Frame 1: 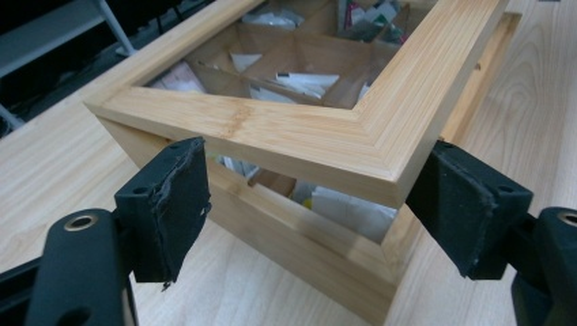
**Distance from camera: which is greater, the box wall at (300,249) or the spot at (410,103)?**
box wall at (300,249)

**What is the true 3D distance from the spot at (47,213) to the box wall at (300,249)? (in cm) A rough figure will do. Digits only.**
25

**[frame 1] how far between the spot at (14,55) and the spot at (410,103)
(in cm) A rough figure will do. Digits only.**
203

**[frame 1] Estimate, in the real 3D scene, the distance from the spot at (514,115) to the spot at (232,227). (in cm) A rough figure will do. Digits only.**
25

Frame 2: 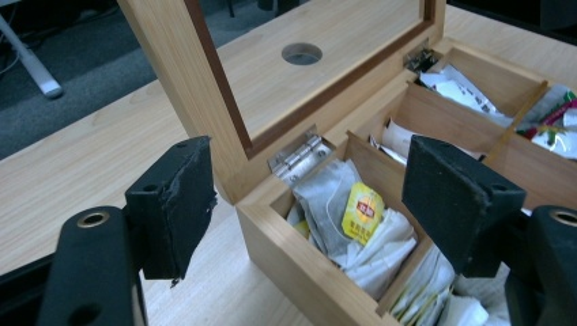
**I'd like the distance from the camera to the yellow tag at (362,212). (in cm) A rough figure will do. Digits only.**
17

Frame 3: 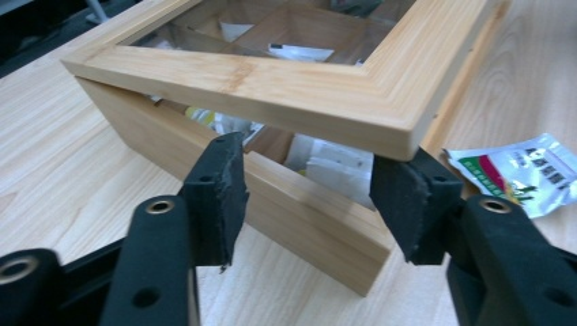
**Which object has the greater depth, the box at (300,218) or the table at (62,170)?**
table

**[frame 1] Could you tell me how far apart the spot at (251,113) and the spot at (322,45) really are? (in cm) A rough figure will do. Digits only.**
15

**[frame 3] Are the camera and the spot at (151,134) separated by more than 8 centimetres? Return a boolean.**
true

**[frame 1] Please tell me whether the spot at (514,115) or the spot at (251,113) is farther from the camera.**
spot at (514,115)

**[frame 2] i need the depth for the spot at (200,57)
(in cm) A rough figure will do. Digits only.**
11

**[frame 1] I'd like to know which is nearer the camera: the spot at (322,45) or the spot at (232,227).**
spot at (232,227)

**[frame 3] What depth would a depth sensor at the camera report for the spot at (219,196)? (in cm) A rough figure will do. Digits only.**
8

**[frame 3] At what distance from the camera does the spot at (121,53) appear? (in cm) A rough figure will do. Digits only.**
18

